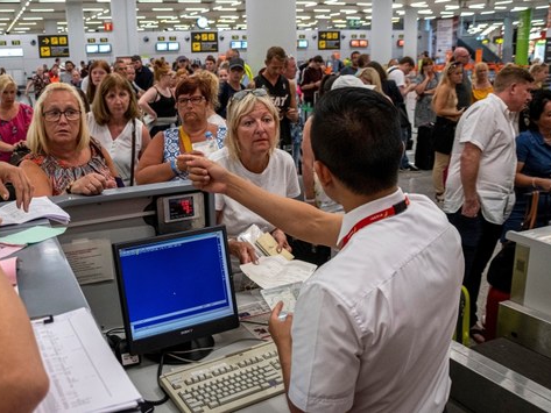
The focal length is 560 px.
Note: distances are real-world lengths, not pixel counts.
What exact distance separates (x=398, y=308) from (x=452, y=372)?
47.5 inches

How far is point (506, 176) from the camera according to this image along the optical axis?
12.1ft

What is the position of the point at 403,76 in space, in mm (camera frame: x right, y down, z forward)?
(2377, -2429, 10632)

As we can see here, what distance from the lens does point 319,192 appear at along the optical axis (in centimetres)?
390

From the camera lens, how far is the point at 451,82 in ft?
22.4

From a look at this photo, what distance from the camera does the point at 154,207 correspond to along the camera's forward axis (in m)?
2.01

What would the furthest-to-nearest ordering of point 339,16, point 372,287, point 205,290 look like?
point 339,16 > point 205,290 > point 372,287

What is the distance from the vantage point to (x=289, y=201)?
195 cm

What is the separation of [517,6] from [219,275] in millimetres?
28689

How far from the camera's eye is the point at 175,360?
166cm

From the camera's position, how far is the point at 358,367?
109 centimetres

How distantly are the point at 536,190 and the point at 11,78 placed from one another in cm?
484

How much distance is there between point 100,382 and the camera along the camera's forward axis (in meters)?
1.01

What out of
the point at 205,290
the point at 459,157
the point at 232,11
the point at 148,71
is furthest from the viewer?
the point at 232,11

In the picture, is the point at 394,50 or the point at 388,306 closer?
the point at 388,306

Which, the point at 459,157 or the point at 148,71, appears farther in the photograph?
the point at 148,71

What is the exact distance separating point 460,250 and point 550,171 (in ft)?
10.4

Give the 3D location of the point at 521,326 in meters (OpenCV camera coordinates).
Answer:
(1.05, 0.51, 2.48)

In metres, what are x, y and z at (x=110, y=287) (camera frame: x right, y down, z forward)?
(-0.58, 0.29, 1.94)

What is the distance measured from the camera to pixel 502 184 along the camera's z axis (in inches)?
145

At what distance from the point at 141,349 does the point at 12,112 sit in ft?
14.7

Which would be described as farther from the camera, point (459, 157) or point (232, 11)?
point (232, 11)

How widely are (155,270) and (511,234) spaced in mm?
1644
